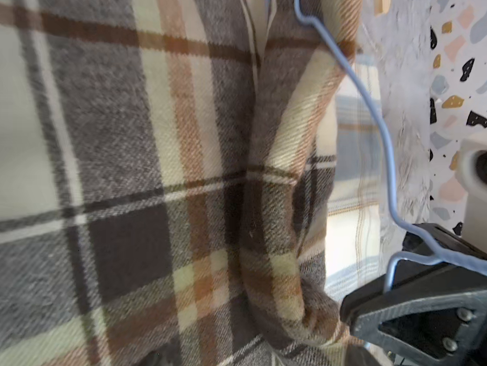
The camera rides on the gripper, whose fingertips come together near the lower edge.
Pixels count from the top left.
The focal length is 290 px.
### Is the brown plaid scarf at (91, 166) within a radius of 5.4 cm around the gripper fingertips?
no

